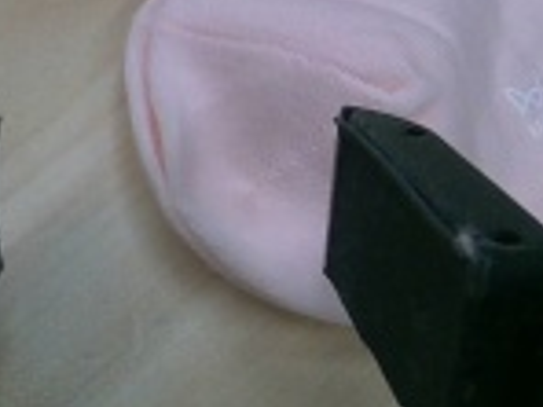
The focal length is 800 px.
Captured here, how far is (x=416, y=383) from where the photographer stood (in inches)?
3.36

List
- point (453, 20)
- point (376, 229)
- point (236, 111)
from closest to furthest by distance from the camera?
point (376, 229) < point (236, 111) < point (453, 20)

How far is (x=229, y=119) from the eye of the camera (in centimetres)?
12.9

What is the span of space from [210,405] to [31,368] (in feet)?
0.092

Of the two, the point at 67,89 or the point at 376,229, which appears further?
the point at 67,89

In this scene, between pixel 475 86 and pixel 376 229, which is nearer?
pixel 376 229

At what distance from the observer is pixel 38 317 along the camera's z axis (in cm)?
12.4

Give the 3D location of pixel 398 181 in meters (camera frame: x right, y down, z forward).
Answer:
(0.013, -0.003, 0.089)

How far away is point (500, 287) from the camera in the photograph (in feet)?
0.250

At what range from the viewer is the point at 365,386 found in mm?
135

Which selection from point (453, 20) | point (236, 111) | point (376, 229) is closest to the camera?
point (376, 229)

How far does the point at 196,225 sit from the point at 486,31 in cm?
6.8

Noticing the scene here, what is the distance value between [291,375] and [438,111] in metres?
0.049

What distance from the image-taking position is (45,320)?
124 mm

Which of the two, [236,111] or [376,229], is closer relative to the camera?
[376,229]

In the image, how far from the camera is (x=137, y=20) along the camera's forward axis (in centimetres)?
14.7

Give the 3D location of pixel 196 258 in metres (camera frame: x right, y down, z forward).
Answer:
(-0.013, 0.009, 0.135)

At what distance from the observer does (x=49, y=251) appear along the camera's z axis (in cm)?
12.8

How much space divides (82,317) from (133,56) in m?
0.047

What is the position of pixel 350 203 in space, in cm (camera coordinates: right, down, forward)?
(0.9, 0.0, 9.9)

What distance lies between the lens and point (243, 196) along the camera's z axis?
0.122 meters

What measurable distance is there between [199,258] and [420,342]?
0.186 feet
